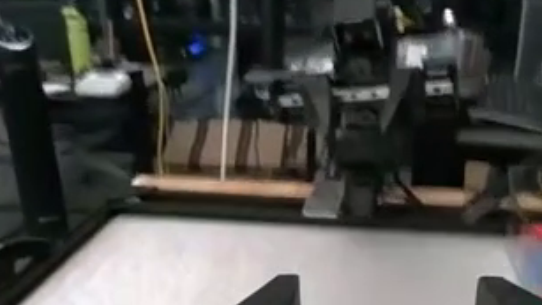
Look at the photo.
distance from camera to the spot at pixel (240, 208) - 0.84 meters
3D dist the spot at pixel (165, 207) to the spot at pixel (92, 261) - 0.16 meters
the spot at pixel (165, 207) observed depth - 0.85 meters
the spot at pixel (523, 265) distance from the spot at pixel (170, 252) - 0.43 meters
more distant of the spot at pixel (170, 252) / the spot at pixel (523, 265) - the spot at pixel (170, 252)
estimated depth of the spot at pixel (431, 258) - 0.68 meters
